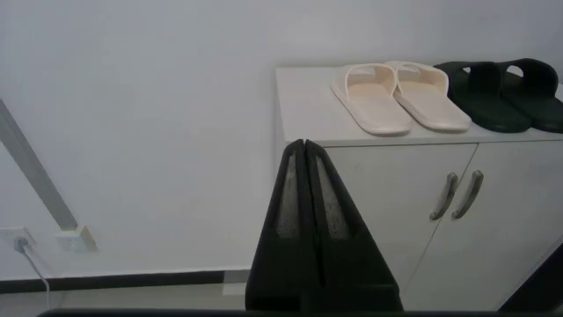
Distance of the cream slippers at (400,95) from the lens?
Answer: around 13.6 inches
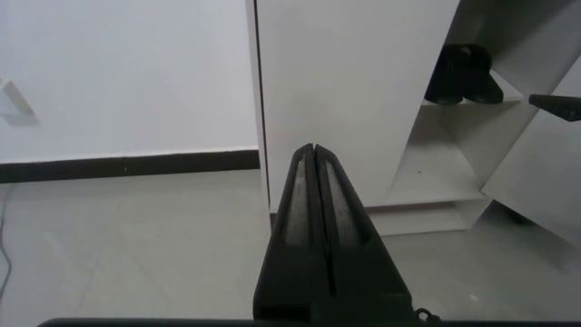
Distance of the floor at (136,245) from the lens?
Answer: around 21.8 inches
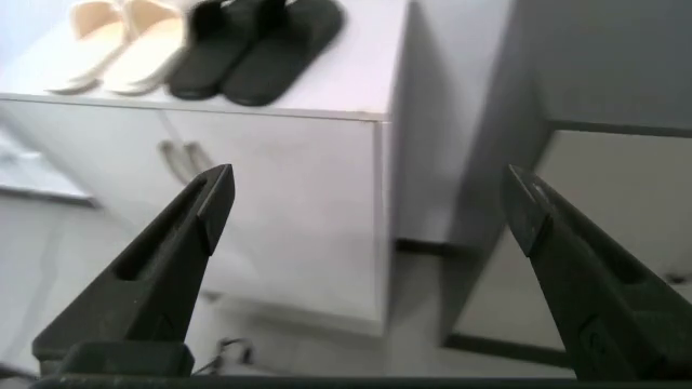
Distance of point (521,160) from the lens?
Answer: around 15.2 inches
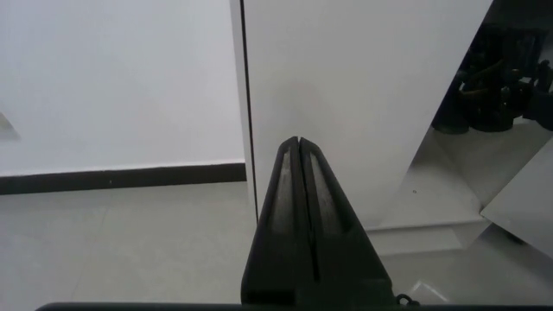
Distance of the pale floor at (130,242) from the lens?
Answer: around 20.9 inches
